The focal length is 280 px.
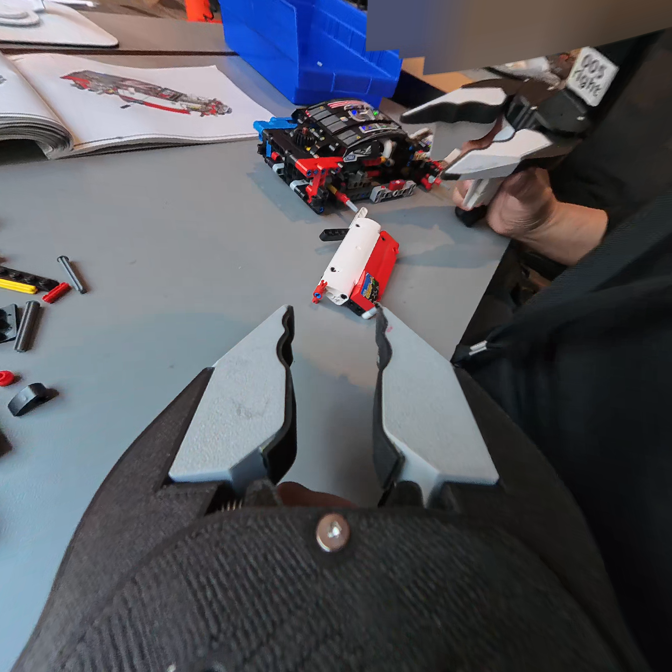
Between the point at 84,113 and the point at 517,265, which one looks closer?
the point at 84,113

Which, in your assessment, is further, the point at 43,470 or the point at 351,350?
the point at 351,350

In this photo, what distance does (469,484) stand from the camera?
6.1 cm

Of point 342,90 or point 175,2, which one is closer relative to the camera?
point 342,90

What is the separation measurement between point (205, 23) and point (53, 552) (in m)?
0.90

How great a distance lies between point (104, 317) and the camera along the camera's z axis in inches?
6.72

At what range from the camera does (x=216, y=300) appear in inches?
7.80

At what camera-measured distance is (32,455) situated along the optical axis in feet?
0.41

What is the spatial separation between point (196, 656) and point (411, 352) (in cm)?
8.5

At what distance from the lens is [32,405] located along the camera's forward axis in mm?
136

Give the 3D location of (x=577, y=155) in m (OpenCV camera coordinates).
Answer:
(0.662, -0.494, 0.773)

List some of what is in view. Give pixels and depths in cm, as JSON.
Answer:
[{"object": "white-and-red side panel sub-assembly", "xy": [354, 269], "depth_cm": 22.1}, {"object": "grey table", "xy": [163, 225], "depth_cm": 22.7}, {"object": "chassis", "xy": [338, 145], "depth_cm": 26.3}]

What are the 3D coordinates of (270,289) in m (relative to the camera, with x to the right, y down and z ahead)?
(-0.051, -0.035, 0.216)

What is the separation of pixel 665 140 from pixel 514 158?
0.96 m

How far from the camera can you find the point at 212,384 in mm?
86

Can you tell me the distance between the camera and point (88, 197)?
22.4 centimetres

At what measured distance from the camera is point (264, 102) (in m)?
0.42

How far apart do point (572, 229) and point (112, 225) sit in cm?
46.1
